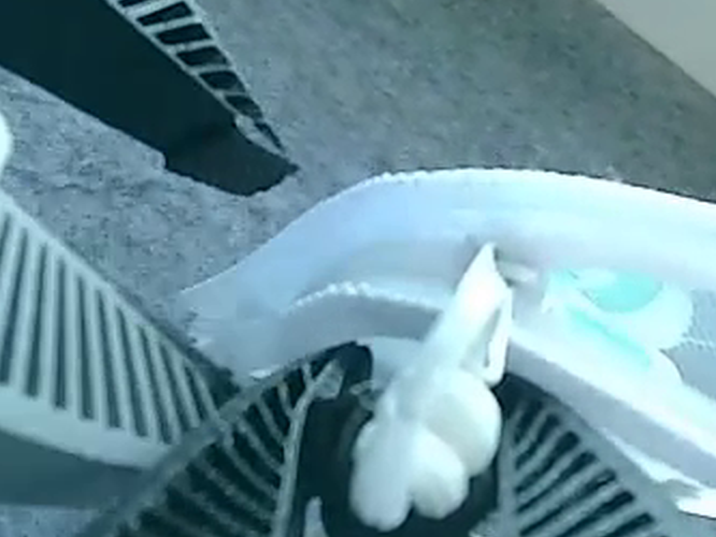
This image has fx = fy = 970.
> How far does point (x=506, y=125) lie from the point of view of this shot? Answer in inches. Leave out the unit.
17.6
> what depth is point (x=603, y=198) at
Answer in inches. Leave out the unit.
4.5
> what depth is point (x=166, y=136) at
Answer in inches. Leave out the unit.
5.7
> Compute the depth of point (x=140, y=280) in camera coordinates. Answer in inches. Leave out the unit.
12.6
